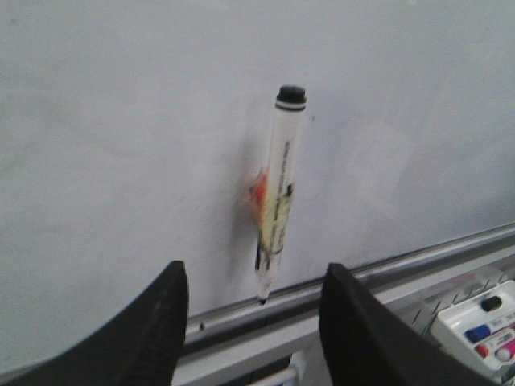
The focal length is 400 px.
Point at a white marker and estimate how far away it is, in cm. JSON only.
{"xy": [290, 100], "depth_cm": 18.9}
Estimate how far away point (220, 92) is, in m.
0.191
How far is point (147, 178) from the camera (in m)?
0.191
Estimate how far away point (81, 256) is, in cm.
19.2
